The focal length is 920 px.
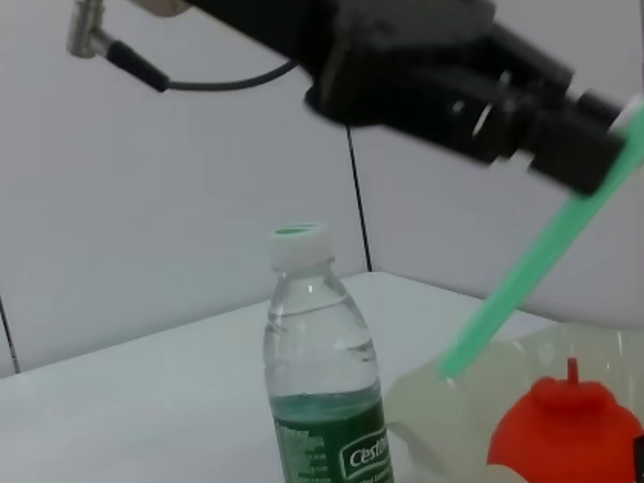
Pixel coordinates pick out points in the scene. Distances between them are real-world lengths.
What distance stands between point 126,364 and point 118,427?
15.2cm

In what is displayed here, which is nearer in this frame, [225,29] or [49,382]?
[49,382]

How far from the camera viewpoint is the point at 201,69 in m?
0.947

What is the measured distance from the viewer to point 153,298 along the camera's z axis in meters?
0.961

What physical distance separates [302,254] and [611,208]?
36.4 centimetres

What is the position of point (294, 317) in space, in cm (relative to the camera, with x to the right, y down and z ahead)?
(-1.4, 3.9, 47.2)

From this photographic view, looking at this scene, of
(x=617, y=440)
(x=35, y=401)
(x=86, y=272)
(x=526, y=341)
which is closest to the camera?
(x=617, y=440)

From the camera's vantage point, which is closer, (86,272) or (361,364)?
(361,364)

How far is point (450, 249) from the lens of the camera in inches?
36.68

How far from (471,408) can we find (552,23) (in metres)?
0.325

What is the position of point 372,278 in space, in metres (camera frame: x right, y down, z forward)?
(0.056, 0.042, 1.031)

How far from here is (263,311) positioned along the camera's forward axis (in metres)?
0.976

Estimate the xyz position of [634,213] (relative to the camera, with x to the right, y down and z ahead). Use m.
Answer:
(0.235, -0.021, 0.720)

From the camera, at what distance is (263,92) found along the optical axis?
0.982 metres

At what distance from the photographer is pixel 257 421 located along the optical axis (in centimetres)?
69.1

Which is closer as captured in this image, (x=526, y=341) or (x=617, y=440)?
(x=617, y=440)

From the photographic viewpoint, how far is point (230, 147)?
3.194 ft

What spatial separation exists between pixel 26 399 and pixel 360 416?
448mm

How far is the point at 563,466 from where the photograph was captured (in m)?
0.464

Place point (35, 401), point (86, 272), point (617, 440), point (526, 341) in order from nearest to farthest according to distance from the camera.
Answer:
1. point (617, 440)
2. point (526, 341)
3. point (35, 401)
4. point (86, 272)

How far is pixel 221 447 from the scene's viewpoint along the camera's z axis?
25.85 inches

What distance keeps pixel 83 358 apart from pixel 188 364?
13.2cm

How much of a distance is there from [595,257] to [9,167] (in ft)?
1.765
